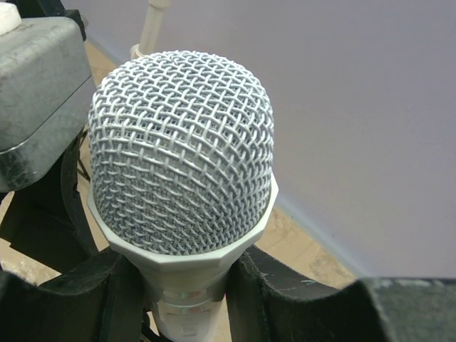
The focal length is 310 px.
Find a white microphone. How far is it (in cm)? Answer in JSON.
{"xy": [183, 192], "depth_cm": 6.7}
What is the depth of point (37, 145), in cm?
8.6
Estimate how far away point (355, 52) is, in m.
0.460
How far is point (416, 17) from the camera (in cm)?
40.0
